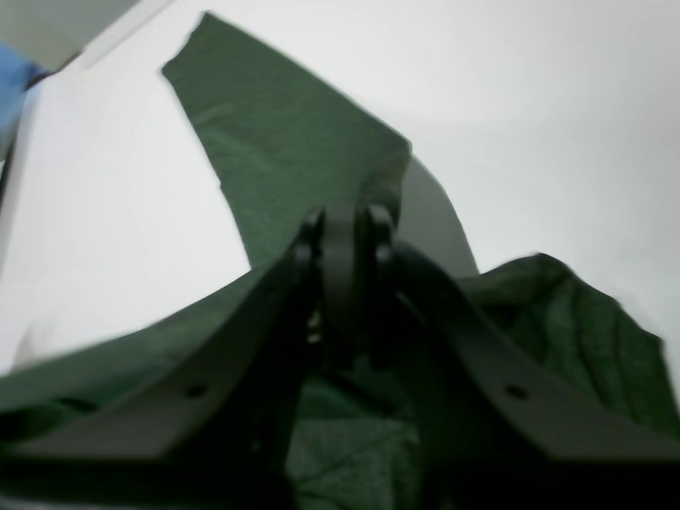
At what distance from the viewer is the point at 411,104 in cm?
32.2

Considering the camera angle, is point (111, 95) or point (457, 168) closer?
point (457, 168)

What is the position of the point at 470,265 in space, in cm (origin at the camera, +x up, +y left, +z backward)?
(-0.7, -8.7, -25.0)

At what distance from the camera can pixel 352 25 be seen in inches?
15.08

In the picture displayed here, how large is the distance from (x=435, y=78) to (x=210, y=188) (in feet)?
0.819

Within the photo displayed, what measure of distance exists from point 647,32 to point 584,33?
0.039 metres

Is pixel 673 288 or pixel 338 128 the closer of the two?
pixel 673 288

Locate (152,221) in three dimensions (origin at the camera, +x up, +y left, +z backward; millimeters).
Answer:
(37, 206, -451)

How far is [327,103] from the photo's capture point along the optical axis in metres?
0.371

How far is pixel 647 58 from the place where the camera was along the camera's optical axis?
233 millimetres

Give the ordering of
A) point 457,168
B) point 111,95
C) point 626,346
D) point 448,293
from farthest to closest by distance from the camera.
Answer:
point 111,95
point 457,168
point 626,346
point 448,293

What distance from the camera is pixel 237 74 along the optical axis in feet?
1.514

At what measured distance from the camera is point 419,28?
33.8cm

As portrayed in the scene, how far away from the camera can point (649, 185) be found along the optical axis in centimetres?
21.3

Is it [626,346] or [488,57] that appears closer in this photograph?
[626,346]

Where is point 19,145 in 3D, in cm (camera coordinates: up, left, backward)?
(19.2, 55.7, -72.5)

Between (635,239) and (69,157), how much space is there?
707mm

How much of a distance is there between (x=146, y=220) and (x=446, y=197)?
1.131 ft

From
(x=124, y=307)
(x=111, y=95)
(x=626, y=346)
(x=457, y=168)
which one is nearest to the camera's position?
(x=626, y=346)

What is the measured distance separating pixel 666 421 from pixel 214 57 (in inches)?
22.03

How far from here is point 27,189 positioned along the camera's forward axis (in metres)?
0.646

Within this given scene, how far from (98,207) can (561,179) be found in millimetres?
528

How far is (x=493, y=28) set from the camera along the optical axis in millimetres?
299
